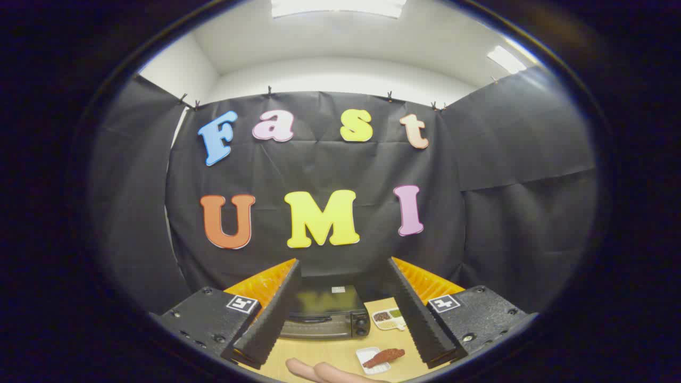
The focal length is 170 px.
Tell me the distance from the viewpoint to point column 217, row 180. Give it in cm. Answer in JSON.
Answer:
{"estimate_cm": 84.0}
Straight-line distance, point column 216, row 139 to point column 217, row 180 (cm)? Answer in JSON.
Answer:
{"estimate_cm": 34.1}
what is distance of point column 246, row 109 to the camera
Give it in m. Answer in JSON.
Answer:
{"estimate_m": 0.926}
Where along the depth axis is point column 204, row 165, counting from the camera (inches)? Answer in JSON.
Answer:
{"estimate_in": 32.5}
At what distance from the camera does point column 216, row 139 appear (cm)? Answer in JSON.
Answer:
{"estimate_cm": 85.9}
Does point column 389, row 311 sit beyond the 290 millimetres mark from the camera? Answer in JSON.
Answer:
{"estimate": true}
